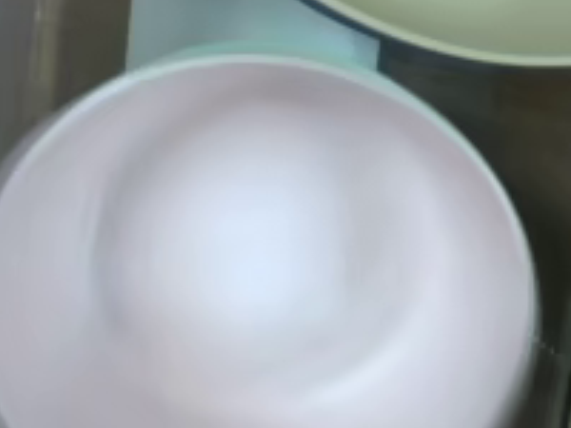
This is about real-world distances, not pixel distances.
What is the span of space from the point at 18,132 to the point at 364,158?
11.1 centimetres

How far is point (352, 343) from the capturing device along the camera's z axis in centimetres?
23.1

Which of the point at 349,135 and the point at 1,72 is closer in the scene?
the point at 349,135

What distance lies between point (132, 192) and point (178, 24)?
0.230 ft

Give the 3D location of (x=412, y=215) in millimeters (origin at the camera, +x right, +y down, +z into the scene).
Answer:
(31, 0, 223)

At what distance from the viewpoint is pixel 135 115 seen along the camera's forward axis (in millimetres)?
217

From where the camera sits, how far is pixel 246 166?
22.6 cm

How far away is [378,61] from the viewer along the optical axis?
28.0 centimetres

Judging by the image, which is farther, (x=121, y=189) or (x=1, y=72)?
(x=1, y=72)

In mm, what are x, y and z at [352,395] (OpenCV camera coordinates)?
(17, 45, 230)

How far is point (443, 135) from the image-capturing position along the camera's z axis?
0.704 ft

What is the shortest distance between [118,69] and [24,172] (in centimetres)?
7.6

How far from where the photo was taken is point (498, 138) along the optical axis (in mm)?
284

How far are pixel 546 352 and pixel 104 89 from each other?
6.48 inches

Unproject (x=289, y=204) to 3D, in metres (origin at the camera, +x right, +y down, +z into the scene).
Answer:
(0.002, -0.002, 0.228)

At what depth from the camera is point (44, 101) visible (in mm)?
279

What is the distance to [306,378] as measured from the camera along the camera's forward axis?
232 mm

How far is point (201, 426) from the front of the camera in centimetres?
23.1

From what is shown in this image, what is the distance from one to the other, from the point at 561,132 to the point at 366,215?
0.093m

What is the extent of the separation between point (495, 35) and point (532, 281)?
6.0cm
